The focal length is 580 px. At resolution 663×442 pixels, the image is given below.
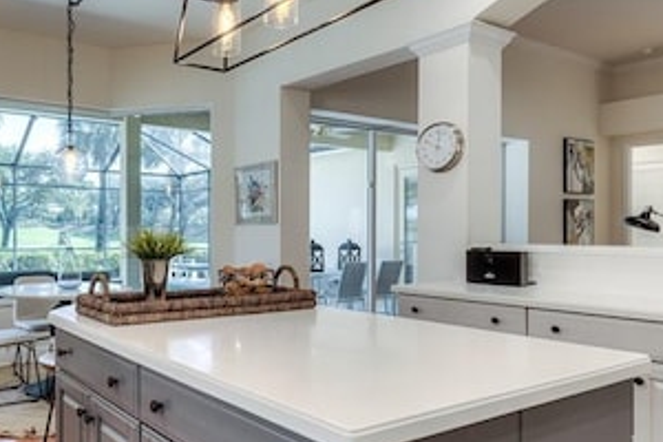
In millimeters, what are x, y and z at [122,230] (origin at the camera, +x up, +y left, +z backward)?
(-103, 2184, -5775)

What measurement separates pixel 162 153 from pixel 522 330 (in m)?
4.14

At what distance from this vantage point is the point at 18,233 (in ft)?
17.6

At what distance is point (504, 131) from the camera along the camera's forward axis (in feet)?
19.8

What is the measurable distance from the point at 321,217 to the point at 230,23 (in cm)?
496

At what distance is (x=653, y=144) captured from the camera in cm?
730

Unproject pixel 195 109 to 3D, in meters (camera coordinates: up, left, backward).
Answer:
(1.12, 1.39, -5.75)

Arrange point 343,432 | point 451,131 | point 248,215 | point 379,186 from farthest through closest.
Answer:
point 379,186 > point 248,215 > point 451,131 > point 343,432

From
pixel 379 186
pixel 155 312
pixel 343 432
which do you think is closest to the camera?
pixel 343 432

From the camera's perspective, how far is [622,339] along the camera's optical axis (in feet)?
9.05

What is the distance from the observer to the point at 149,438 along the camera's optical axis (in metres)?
1.48

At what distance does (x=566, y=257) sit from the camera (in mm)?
3668

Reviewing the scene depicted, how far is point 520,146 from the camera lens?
20.6ft

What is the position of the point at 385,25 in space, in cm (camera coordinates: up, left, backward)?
(135, -32, -430)

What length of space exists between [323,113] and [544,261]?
8.61ft

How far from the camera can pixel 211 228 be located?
5.67 meters

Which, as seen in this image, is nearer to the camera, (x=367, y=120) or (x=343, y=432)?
(x=343, y=432)

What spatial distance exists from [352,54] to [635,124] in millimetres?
3846

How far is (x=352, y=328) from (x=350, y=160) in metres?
4.79

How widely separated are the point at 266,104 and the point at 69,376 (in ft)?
12.5

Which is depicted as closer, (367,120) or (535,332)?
(535,332)

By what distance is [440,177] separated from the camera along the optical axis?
159 inches
